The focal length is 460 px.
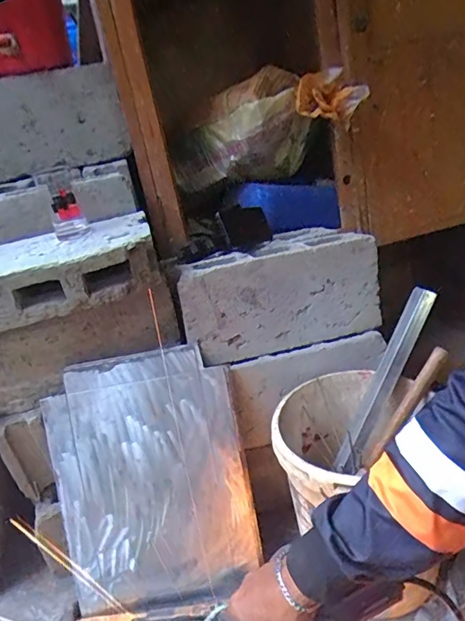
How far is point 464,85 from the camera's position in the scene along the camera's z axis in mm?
1099

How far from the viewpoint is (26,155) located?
0.949 meters

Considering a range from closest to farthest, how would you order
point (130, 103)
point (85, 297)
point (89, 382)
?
1. point (85, 297)
2. point (89, 382)
3. point (130, 103)

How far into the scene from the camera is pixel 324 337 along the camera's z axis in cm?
92.4

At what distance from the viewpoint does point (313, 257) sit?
2.841ft

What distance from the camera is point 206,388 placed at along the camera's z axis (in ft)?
2.803

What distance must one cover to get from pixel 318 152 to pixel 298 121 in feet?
0.352

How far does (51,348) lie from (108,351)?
0.102m

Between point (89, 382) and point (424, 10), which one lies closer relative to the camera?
point (89, 382)

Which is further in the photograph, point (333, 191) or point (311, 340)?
point (333, 191)

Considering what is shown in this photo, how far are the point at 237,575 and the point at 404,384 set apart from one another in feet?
1.663

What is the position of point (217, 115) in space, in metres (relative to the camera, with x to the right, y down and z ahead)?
(-0.034, -0.444, 1.039)

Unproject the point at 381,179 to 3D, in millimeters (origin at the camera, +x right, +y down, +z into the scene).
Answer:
(361, -318, 1109)

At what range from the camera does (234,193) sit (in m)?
1.057

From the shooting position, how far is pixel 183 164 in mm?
1044

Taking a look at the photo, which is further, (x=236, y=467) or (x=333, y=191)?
(x=333, y=191)

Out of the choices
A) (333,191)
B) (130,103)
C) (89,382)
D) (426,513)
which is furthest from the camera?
(333,191)

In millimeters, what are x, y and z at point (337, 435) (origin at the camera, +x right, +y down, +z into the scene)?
(218, 259, 946)

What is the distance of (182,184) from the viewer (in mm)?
1056

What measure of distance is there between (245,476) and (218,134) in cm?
73.4

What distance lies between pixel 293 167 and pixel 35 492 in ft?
3.013

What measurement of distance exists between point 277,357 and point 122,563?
1.624 feet

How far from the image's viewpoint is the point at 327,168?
1.151m
